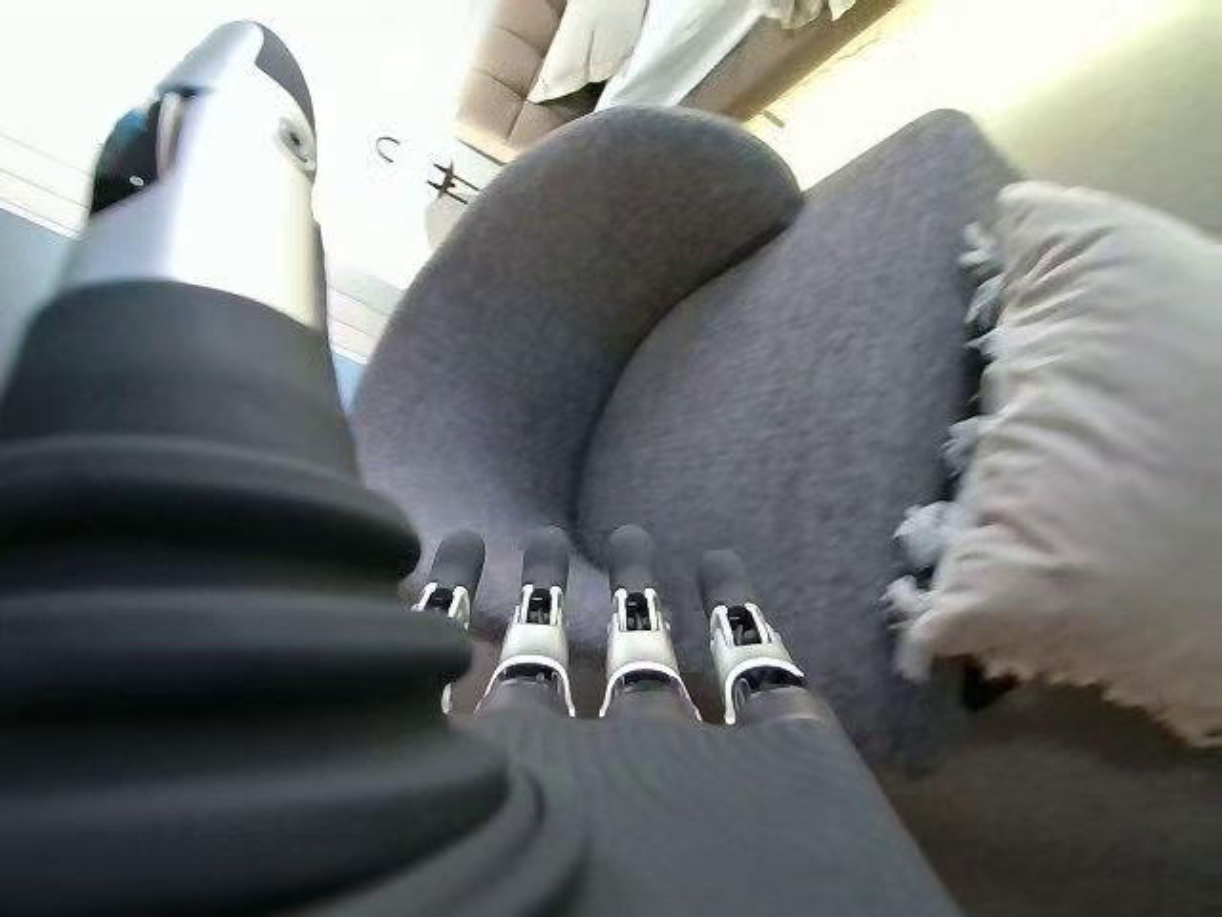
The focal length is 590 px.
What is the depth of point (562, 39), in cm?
200.5
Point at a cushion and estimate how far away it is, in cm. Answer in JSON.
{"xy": [1079, 577], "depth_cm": 37.6}
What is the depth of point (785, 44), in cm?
134.0
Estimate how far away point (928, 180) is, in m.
0.561
